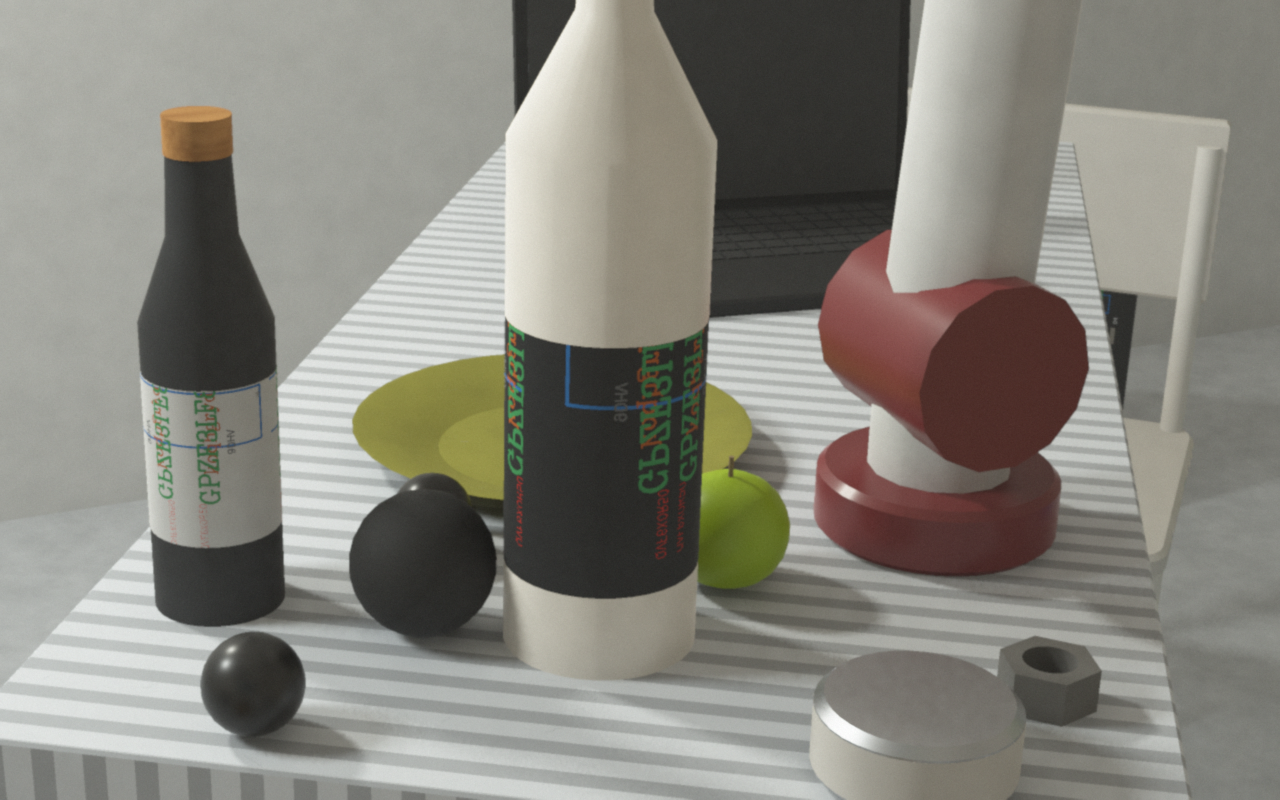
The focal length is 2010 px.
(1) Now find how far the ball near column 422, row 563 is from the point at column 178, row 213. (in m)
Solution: roughly 0.184 metres
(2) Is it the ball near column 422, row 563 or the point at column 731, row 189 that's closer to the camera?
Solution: That would be the ball near column 422, row 563.
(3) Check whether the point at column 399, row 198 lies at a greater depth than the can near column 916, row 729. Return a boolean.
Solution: True
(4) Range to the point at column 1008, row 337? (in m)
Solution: It's about 0.954 metres away.
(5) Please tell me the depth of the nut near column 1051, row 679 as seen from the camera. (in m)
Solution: Close to 0.853 metres.
